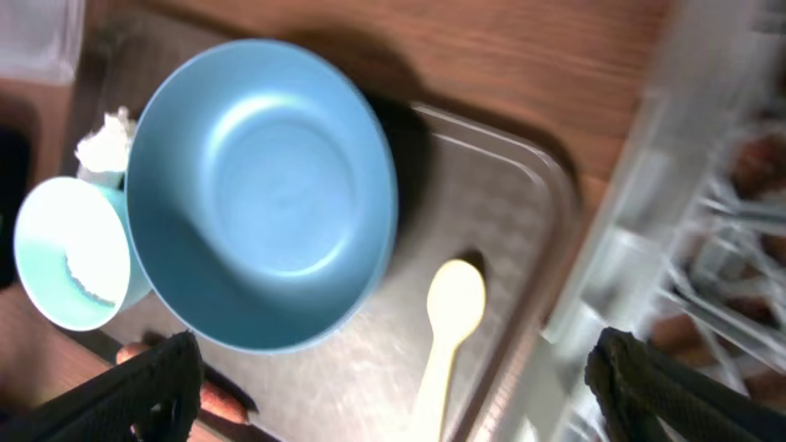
[request] Would pulling the carrot at (222, 405) to the right bring it closer to the centre of the photo?
[reply] yes
[request] Swinging the camera to the left, is the carrot at (222, 405) lost from view later or earlier than the middle of the current shot?
[reply] later
